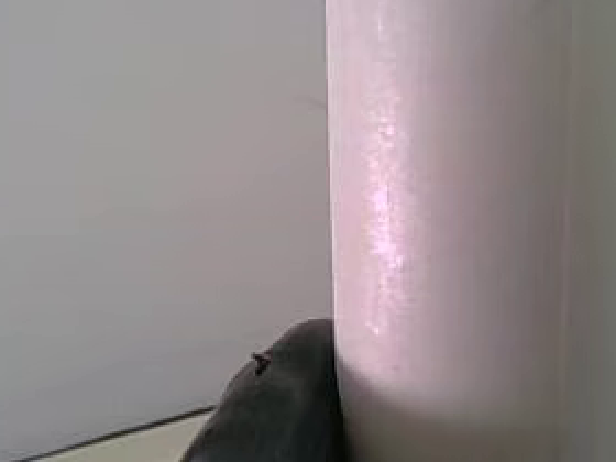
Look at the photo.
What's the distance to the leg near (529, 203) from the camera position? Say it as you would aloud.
Sixty-four millimetres.
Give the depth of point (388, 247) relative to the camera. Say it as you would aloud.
Seventy millimetres.
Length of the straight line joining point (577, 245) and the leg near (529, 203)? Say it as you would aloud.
Five millimetres.
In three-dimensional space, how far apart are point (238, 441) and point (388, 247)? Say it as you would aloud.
Nineteen millimetres.
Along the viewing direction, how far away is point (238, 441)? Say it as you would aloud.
Sixty-nine millimetres.
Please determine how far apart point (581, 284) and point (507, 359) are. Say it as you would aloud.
Eight millimetres.
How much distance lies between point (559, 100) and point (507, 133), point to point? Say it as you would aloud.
Four millimetres.
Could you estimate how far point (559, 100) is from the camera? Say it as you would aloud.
Sixty-two millimetres.
